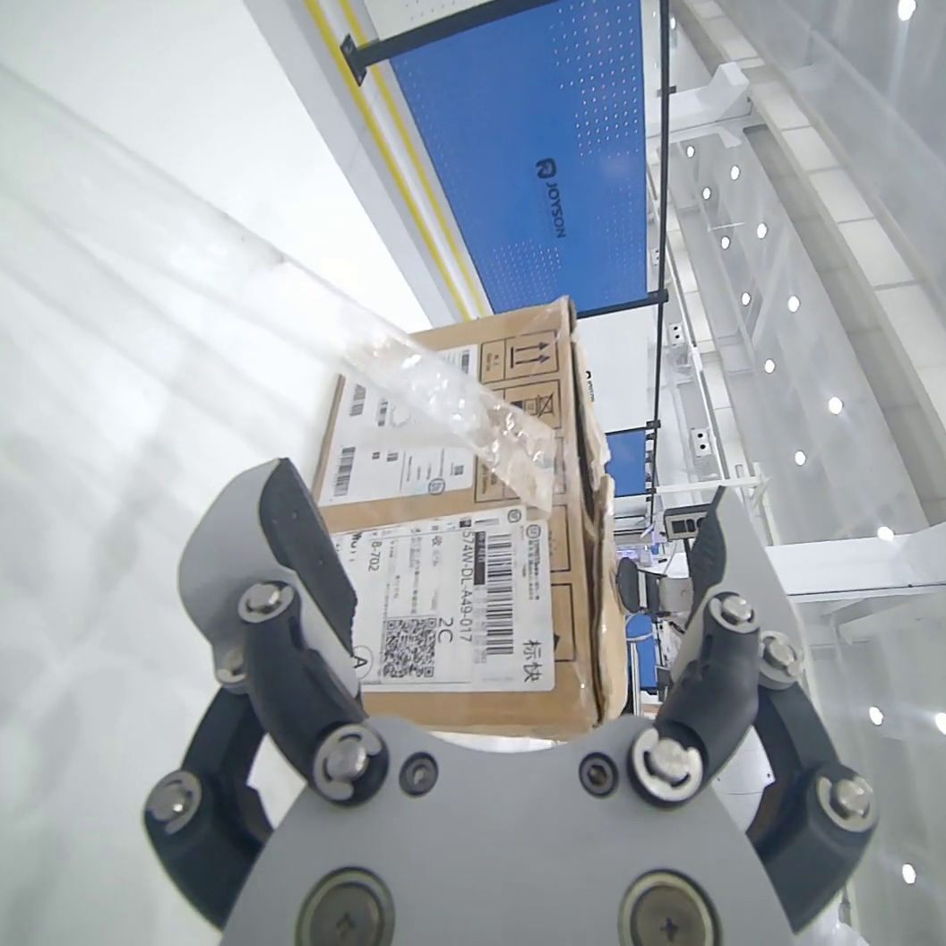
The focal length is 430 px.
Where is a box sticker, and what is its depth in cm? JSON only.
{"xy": [454, 596], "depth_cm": 21.5}
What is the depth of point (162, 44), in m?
0.18
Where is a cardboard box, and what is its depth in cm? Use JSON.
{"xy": [490, 622], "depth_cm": 20.4}
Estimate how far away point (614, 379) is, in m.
3.18
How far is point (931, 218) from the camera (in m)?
6.65
